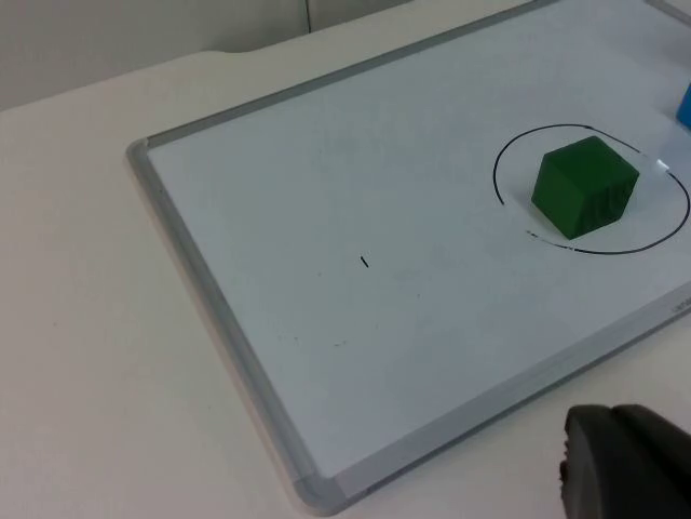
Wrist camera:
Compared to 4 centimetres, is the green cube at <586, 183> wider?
Yes.

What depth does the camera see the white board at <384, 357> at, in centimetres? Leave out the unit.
45.1

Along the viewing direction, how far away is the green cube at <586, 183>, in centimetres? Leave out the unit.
47.8

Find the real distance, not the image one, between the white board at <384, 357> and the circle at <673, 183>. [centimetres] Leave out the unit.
28.9

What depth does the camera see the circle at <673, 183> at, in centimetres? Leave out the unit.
54.6

